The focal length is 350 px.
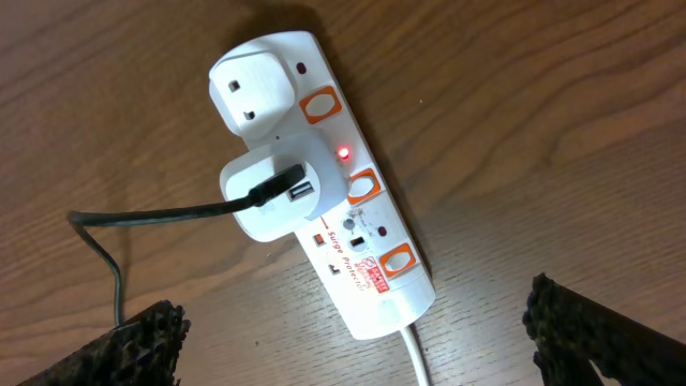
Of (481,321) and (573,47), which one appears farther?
(481,321)

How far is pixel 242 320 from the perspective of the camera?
0.929 ft

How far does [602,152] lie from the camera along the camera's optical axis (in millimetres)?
212

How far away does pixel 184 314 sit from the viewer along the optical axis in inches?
11.38

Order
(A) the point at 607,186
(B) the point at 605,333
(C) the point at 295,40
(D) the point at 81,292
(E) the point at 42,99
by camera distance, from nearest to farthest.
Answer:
1. (B) the point at 605,333
2. (C) the point at 295,40
3. (A) the point at 607,186
4. (E) the point at 42,99
5. (D) the point at 81,292

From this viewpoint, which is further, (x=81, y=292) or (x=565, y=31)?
(x=81, y=292)

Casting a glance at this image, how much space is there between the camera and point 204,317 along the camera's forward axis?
288mm

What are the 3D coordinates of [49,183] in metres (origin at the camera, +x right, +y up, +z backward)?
(-0.229, 0.006, -0.272)

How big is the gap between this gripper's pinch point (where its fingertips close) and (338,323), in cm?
19.0

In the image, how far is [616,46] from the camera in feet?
0.64

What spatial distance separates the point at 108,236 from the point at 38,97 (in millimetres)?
114

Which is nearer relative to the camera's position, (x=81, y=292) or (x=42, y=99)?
(x=42, y=99)

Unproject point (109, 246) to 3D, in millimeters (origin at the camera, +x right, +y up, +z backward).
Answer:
(-187, -44, -281)

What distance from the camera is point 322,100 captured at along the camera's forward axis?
202 mm

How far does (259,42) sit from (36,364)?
0.38 metres

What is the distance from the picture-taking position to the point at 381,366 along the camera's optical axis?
0.28 meters

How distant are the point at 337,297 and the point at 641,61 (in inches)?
9.08

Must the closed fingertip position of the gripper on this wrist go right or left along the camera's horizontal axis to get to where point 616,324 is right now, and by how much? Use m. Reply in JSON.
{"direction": "right", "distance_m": 0.055}

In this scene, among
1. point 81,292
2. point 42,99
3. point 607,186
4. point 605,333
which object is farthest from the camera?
point 81,292

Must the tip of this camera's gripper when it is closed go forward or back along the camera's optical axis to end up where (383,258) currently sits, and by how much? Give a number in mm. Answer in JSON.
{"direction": "forward", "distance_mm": 128}

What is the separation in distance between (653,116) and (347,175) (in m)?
0.18

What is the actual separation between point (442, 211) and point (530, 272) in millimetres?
76

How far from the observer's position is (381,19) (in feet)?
0.69

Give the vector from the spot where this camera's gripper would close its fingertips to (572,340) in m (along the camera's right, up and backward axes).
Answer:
(0.050, 0.003, 0.021)

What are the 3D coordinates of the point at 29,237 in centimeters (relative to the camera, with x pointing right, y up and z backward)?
(-26.1, -3.9, -29.0)

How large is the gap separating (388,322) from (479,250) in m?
0.08

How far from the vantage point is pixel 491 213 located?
0.761ft
